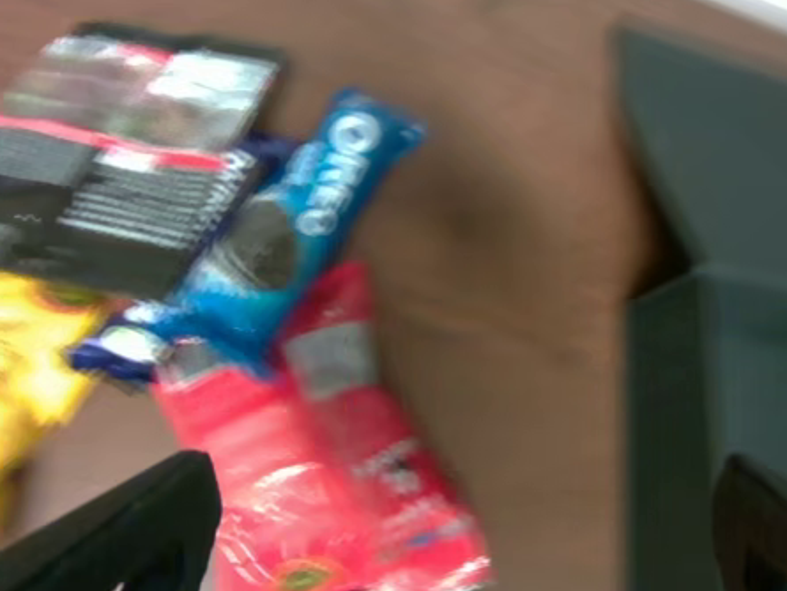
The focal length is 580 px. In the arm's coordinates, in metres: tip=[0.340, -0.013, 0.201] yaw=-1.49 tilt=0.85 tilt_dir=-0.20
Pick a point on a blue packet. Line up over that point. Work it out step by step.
Blue packet: pixel (253, 275)
Going straight down, the gripper lands at: (341, 483)
Offset right in the image ≈ -0.045 m
Offset up in the image ≈ 0.081 m
Image right, in the arm's axes = (cos(yaw), sin(yaw)) = (cos(-1.49), sin(-1.49)) = (0.081, -0.997)
Image up, in the arm's axes = (-sin(yaw), cos(yaw)) = (0.997, 0.081)
Move = offset right * image right + offset up * image up = -0.045 * (0.081, -0.997) + 0.081 * (0.997, 0.081) = (0.077, 0.051) m
Goal = tip + move = (0.340, -0.013) + (0.077, 0.051) = (0.417, 0.038) m
Length of the move = sqrt(0.077^2 + 0.051^2) = 0.092 m
Lined up already (within 0.02 m)? 0.092 >= 0.02, so no
